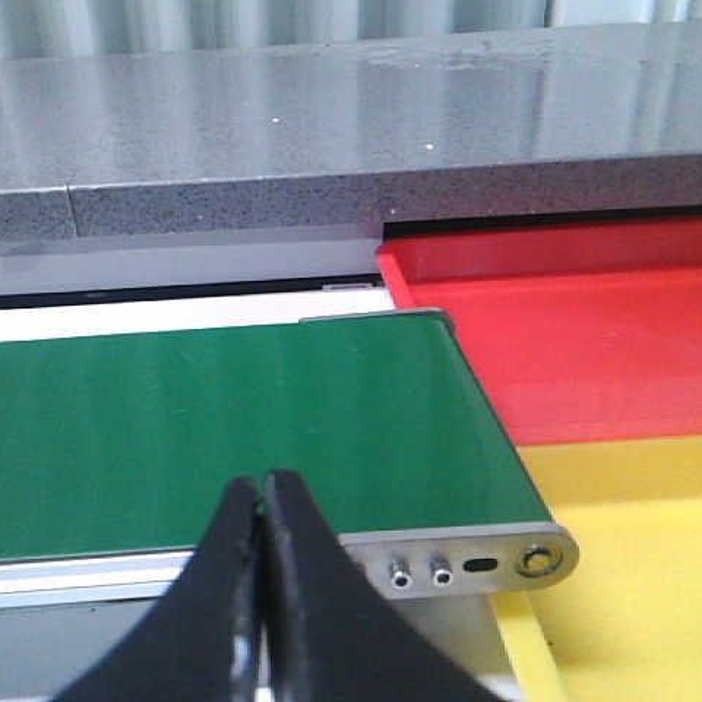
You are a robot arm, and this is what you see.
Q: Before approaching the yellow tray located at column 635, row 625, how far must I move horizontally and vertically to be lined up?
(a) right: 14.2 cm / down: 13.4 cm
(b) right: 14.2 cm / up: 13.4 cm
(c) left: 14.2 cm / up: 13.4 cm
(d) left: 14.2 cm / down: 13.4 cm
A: a
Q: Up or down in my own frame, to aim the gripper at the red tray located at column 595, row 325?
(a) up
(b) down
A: b
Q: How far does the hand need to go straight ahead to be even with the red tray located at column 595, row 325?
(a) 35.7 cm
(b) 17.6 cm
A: a
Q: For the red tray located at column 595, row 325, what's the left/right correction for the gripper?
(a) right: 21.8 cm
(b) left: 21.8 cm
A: a
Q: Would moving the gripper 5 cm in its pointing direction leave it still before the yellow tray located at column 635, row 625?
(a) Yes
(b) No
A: a
